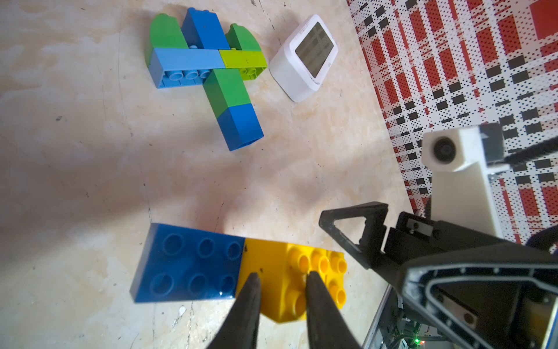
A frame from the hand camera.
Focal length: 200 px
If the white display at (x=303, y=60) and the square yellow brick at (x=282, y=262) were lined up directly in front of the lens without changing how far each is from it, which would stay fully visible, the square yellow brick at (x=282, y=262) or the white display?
the square yellow brick

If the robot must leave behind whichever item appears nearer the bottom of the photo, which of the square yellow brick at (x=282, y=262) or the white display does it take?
the white display

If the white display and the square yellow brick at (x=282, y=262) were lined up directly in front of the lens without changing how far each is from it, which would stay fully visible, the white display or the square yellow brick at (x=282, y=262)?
the square yellow brick

